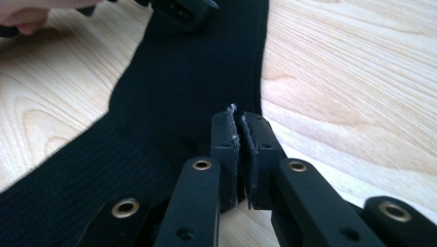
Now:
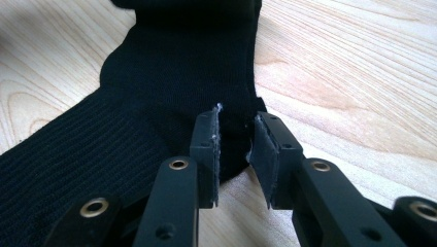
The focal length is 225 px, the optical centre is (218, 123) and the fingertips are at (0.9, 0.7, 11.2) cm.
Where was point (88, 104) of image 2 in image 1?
[97, 130]
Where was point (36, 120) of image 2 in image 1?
[51, 138]
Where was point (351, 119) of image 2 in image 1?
[361, 135]
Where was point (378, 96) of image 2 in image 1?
[386, 111]
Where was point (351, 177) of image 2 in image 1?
[362, 193]
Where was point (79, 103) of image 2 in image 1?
[89, 129]
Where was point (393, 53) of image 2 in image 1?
[399, 67]
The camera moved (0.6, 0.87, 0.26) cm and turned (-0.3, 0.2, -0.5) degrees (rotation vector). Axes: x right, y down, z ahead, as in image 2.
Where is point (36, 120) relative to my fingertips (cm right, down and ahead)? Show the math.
In image 1: (51, 138)
Lens distortion: small
With the camera's turn undone = (51, 138) rotated by (0.3, -0.2, 0.5) degrees = (50, 135)
Shift in y = 135 - 120 = 15 px
Pixels from centre = 135 - 123 = 12 px
Depth = (focal length * move down - pixels from centre * move ahead) / shift = (225 * 0.87 - 12 * 0.26) / 15 = (195.75 - 3.12) / 15 = 192.63 / 15 = 12.8 cm
Right of the camera = (x - centre x) * depth / focal length = (36 - 218) * 12.8 / 225 = -10.4 cm
Down from the camera = (y - centre y) * depth / focal length = (120 - 123) * 12.8 / 225 = -0.2 cm
Offset = (right, down, depth) - fingertips = (-10.4, -0.2, 12.8) - (0.9, 0.7, 11.2) = (-11.3, -0.9, 1.6) cm
Between the fingers? no
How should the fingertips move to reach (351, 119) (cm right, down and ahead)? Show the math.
In image 1: (361, 135)
Lens distortion: small
With the camera's turn undone = (361, 135) rotated by (0.3, -0.2, 0.5) degrees = (360, 135)
Shift in y = 135 - 119 = 16 px
Pixels from centre = 135 - 123 = 12 px
Depth = (focal length * move down - pixels from centre * move ahead) / shift = (225 * 0.87 - 12 * 0.26) / 16 = (195.75 - 3.12) / 16 = 192.63 / 16 = 12.0 cm
Right of the camera = (x - centre x) * depth / focal length = (351 - 218) * 12.0 / 225 = 7.1 cm
Down from the camera = (y - centre y) * depth / focal length = (119 - 123) * 12.0 / 225 = -0.2 cm
Offset = (right, down, depth) - fingertips = (7.1, -0.2, 12.0) - (0.9, 0.7, 11.2) = (6.2, -0.9, 0.8) cm
Between the fingers? no
